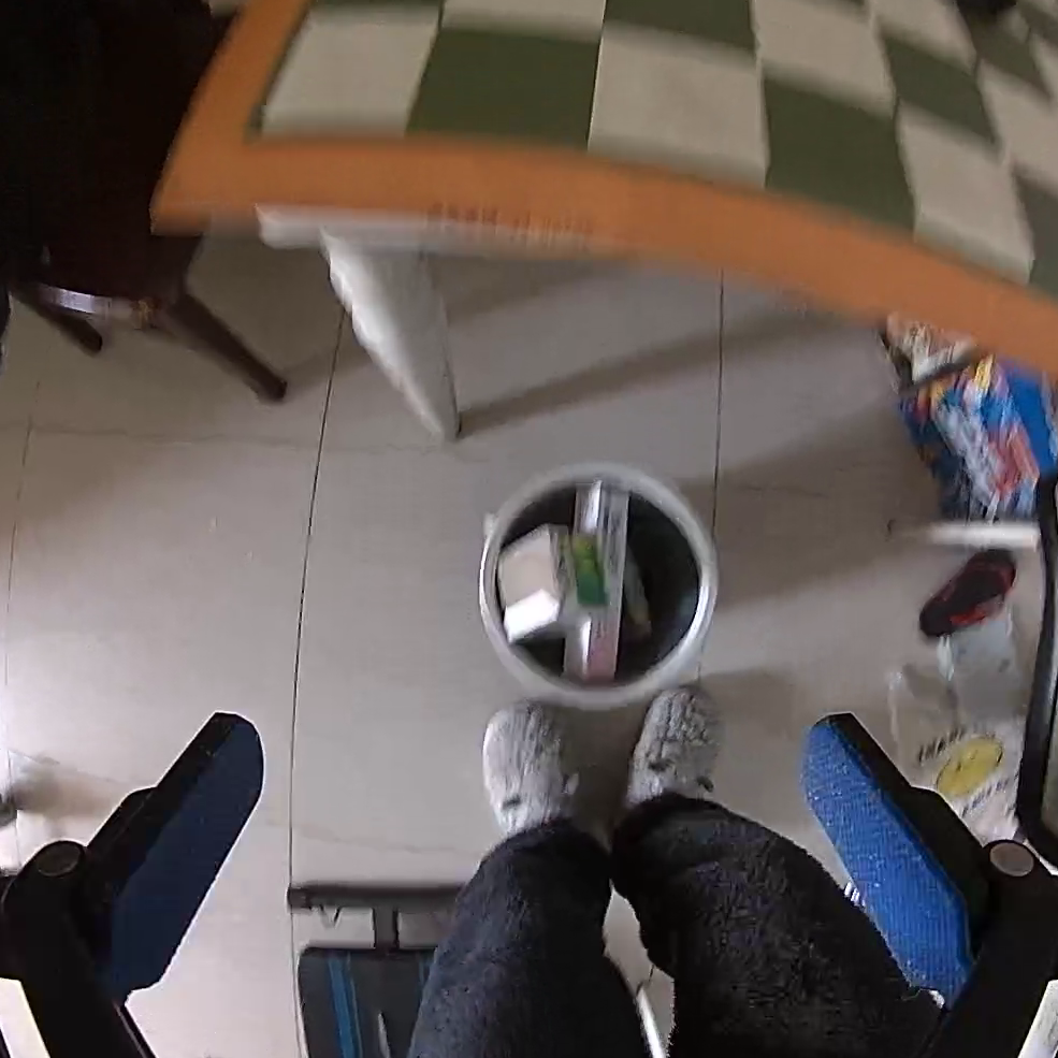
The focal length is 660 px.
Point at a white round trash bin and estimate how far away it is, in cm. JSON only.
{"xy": [695, 548], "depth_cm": 69.5}
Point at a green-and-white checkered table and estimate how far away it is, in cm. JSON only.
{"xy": [524, 192], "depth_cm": 22.4}
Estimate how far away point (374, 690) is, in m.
0.92
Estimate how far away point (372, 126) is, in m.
0.22
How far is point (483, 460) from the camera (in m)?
0.96
